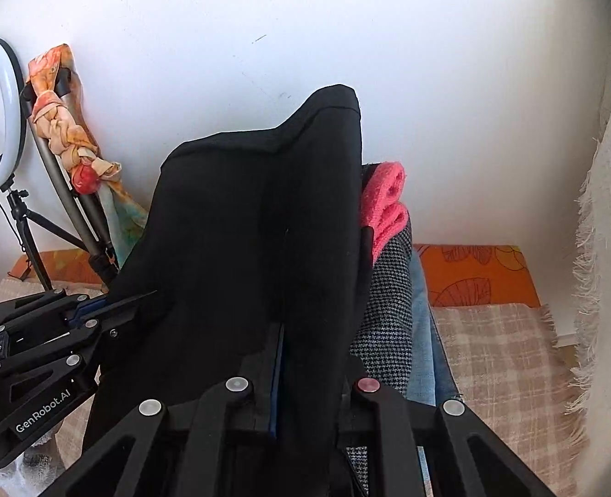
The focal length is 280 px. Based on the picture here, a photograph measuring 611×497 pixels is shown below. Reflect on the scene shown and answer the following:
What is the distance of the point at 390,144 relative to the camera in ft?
0.775

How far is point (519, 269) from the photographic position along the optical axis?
273mm

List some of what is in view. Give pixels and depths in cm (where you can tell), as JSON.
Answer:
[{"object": "pink cloth", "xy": [386, 204]}, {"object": "pants", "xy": [257, 223], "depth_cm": 15.5}, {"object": "checked blanket", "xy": [500, 360], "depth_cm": 20.3}]

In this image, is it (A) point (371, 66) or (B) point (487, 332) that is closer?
(A) point (371, 66)

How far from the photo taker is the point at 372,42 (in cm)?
17.2

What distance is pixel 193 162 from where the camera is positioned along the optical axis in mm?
170

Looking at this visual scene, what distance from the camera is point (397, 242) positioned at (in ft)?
0.649

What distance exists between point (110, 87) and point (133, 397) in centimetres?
28.4

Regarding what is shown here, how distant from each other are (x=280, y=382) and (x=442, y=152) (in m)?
0.237

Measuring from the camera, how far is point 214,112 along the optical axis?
23.2 centimetres

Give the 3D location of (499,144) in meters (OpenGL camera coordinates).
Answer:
(0.181, 0.097, -0.210)

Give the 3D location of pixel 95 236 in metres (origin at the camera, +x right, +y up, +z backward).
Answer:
(-0.253, 0.016, -0.279)

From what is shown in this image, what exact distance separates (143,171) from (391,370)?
0.319 meters

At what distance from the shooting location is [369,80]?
0.197 metres

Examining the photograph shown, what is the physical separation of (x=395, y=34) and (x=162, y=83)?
0.205m

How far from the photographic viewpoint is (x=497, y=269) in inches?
11.03

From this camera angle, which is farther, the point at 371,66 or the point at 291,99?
the point at 291,99

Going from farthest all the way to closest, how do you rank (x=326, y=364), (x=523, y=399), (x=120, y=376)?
(x=523, y=399) > (x=120, y=376) > (x=326, y=364)
